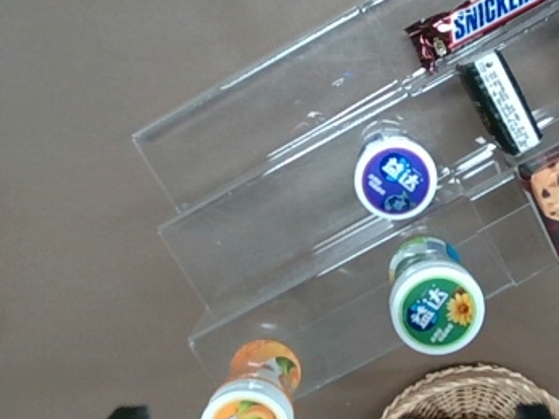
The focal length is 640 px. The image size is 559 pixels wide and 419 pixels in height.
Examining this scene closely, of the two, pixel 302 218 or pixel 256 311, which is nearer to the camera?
pixel 256 311

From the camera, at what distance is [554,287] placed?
57.0 cm

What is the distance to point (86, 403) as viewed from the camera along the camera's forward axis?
665mm

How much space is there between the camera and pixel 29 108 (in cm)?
60.7

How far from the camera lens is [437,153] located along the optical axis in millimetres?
564

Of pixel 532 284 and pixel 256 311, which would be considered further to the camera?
pixel 532 284

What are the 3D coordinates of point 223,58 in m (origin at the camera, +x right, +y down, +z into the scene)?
(-0.049, -0.133, 0.573)

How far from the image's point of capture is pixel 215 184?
594mm

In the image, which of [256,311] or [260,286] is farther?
[260,286]

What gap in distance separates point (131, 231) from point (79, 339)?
119 millimetres

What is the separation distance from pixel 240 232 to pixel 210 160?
0.234ft

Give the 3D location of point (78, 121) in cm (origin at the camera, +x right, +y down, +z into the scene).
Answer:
(-17.6, -7.9, 60.3)

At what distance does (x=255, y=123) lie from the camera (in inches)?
22.71

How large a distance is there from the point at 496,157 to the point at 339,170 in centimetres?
14.6

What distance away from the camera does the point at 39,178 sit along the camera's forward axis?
0.62 meters

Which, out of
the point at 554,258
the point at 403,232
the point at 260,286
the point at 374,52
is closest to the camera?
the point at 554,258

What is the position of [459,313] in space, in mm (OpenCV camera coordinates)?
(101, 59, 351)

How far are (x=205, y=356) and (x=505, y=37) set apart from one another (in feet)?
1.08

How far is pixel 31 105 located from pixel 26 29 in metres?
0.07

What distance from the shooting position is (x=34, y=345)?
658 millimetres

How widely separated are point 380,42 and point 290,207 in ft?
0.55

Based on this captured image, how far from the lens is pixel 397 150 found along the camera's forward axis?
37.8 cm

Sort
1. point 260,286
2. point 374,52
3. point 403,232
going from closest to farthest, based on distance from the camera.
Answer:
point 403,232, point 374,52, point 260,286
